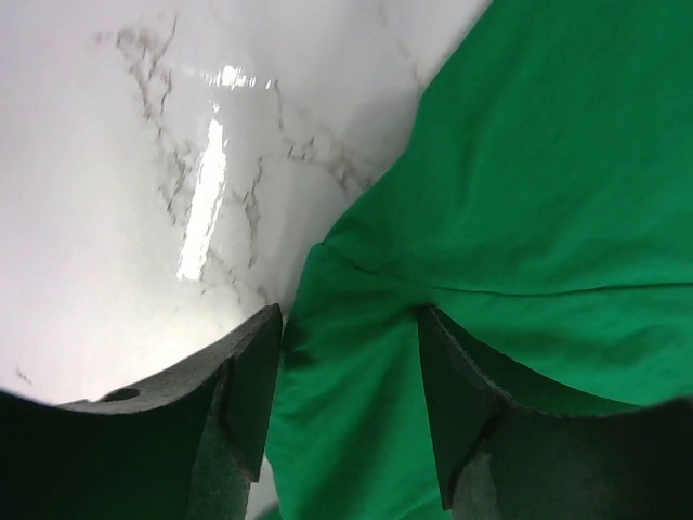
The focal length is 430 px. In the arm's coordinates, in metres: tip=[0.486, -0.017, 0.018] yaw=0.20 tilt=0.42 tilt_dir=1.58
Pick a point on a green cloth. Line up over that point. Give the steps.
Green cloth: pixel (531, 213)
Going straight down, the gripper lands at: (347, 314)
Error right in the image ~ 0.062 m
Error up in the image ~ 0.034 m
Image right, in the arm's axes = (cos(yaw), sin(yaw)) = (cos(0.20), sin(0.20)) = (0.980, 0.199)
Image up, in the arm's axes = (-sin(yaw), cos(yaw)) = (-0.199, 0.980)
Move = error right * image right + error up * image up = 0.062 * (0.980, 0.199) + 0.034 * (-0.199, 0.980) = (0.054, 0.046) m
Target = tip + move = (0.486, -0.017) + (0.054, 0.046) = (0.540, 0.029) m
Distance to move = sqrt(0.054**2 + 0.046**2) = 0.071 m
Already lined up (within 0.02 m)? 0.071 >= 0.02, so no
